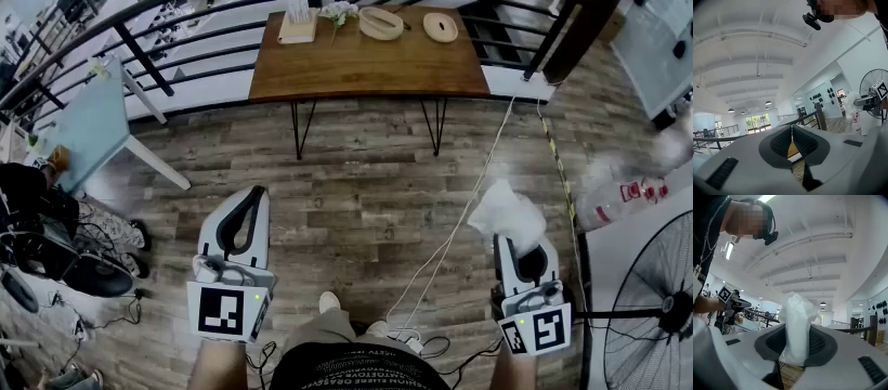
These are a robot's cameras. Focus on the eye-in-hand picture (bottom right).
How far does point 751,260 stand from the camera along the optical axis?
2.663 m

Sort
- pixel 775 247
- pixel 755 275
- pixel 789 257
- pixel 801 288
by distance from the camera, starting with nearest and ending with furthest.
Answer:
pixel 775 247 < pixel 789 257 < pixel 755 275 < pixel 801 288

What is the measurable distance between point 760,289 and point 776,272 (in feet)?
8.235

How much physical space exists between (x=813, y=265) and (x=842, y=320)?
391.3 centimetres

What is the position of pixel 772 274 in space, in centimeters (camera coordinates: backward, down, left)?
(-366.8, -115.1, 116.6)

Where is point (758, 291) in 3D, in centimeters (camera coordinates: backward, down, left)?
(-488.5, -9.4, 286.2)

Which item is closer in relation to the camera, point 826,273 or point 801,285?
point 826,273

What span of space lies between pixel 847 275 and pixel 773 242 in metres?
3.419

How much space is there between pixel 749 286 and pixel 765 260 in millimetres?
3147

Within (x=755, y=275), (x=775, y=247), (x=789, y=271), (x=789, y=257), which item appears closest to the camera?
(x=775, y=247)

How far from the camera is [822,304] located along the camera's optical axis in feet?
12.718

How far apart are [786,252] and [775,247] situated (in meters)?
0.514

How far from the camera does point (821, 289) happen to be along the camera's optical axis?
4.590 meters

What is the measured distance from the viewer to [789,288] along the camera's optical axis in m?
5.688

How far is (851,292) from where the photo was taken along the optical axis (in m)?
1.521

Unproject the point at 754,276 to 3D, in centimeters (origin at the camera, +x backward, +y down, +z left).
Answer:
(-424.4, -128.7, 288.8)

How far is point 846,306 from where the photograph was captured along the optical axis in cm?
238.4

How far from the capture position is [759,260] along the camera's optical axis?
2.473 meters

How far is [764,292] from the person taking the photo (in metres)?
5.208

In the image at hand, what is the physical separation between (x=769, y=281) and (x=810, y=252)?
3.948m

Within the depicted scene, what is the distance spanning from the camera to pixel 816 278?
350.2 centimetres

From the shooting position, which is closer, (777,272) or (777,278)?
(777,272)

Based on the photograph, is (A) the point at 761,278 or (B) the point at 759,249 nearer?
(B) the point at 759,249
